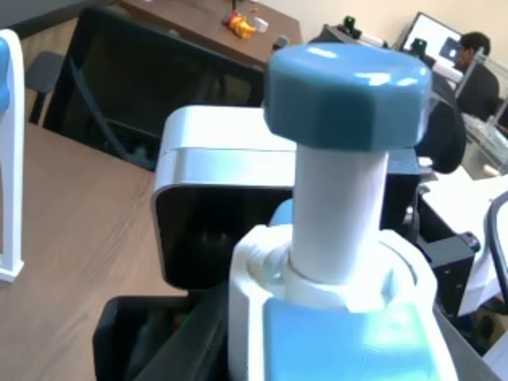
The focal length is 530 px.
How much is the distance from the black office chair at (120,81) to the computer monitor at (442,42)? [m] 3.665 m
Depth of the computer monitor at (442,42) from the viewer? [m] 4.415 m
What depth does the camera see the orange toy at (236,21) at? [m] 2.949 m
